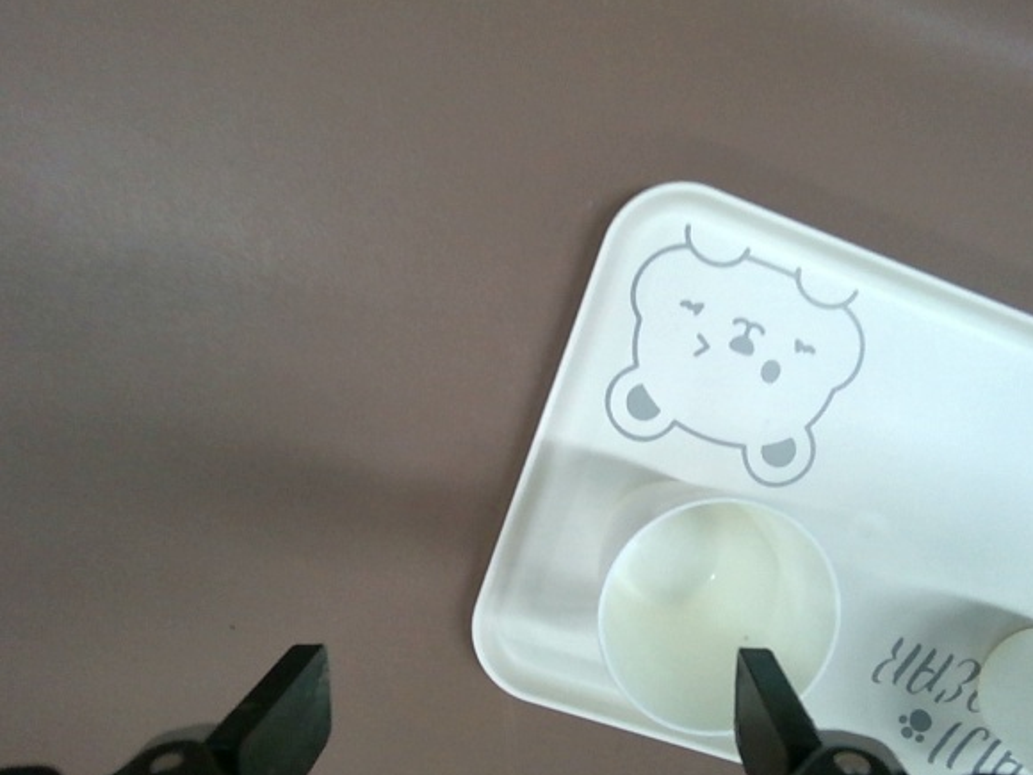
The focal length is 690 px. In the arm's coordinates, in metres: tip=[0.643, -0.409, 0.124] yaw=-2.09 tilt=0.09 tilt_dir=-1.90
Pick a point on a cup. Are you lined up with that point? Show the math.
Cup: pixel (715, 576)
Going straight down, the gripper lands at: (526, 555)
Gap right in the picture ≈ 0.080 m
Gap up in the picture ≈ -0.012 m
Picture right, in the arm's axes = (cos(yaw), sin(yaw)) = (cos(-2.09), sin(-2.09)) = (-0.496, -0.868)
Picture up, in the arm's axes = (-sin(yaw), cos(yaw)) = (0.868, -0.496)
Move = gap right * picture right + gap up * picture up = 0.080 * (-0.496, -0.868) + (-0.012) * (0.868, -0.496) = (-0.050, -0.063) m
Target = tip + move = (0.643, -0.409) + (-0.050, -0.063) = (0.593, -0.472) m
Distance to move = sqrt((-0.050)^2 + (-0.063)^2) = 0.080 m
Lined up (within 0.02 m)? 0.080 >= 0.02, so no
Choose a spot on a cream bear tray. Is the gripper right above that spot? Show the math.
Cream bear tray: pixel (939, 433)
Going straight down, the gripper lands at: (526, 555)
Gap right in the picture ≈ 0.179 m
Gap up in the picture ≈ 0.046 m
Picture right, in the arm's axes = (cos(yaw), sin(yaw)) = (cos(-2.09), sin(-2.09)) = (-0.496, -0.868)
Picture up, in the arm's axes = (-sin(yaw), cos(yaw)) = (0.868, -0.496)
Move = gap right * picture right + gap up * picture up = 0.179 * (-0.496, -0.868) + 0.046 * (0.868, -0.496) = (-0.049, -0.178) m
Target = tip + move = (0.643, -0.409) + (-0.049, -0.178) = (0.594, -0.587) m
Distance to move = sqrt((-0.049)^2 + (-0.178)^2) = 0.185 m
Lined up (within 0.02 m)? 0.185 >= 0.02, so no
